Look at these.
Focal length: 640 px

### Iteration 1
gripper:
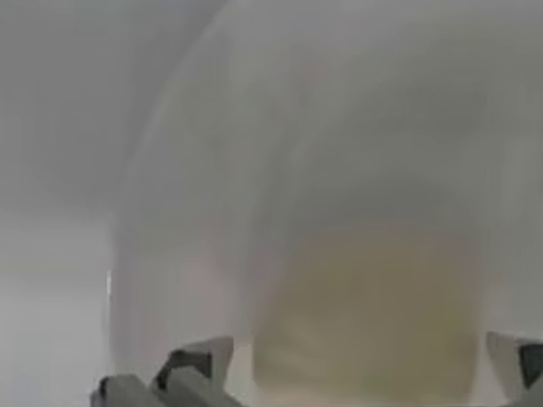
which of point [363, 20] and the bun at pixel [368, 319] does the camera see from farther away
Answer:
The bun at pixel [368, 319]
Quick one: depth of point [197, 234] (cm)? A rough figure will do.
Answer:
Roughly 23cm
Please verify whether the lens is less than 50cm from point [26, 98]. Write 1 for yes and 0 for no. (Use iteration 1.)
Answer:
1

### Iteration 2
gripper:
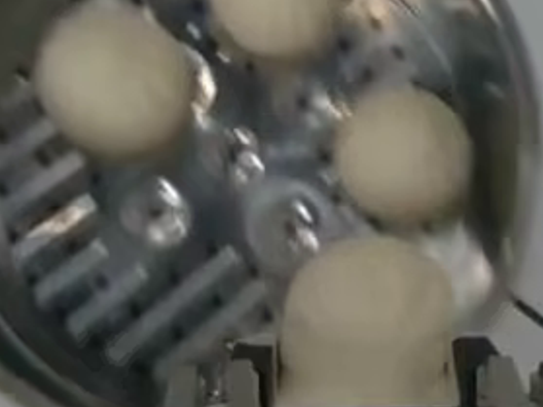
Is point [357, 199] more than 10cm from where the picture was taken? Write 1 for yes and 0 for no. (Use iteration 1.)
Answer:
1

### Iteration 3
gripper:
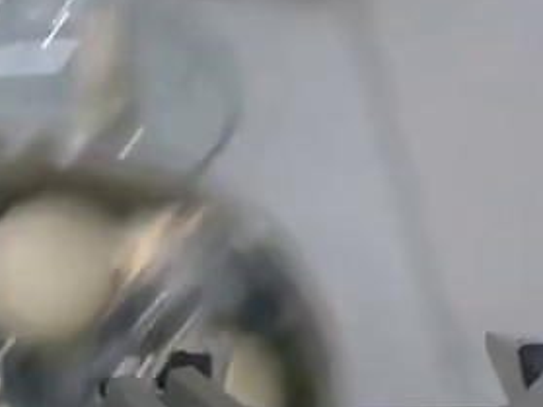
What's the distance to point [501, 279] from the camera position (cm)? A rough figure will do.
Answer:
Roughly 55cm
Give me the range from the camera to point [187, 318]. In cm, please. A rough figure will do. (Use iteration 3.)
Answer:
Roughly 38cm
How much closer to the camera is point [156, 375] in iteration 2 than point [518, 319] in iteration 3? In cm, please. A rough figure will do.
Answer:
19cm
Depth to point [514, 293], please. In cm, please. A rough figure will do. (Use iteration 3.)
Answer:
Roughly 53cm
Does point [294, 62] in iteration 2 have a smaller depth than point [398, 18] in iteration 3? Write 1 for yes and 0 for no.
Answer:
1
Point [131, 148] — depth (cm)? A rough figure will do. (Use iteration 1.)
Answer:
Roughly 24cm
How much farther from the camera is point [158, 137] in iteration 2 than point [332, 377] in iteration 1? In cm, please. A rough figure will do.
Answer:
7cm
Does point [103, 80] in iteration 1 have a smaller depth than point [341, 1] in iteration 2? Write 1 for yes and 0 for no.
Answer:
1
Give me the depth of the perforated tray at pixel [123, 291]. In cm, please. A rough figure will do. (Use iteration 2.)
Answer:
Roughly 34cm
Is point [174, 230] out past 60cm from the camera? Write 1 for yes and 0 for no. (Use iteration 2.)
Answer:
0
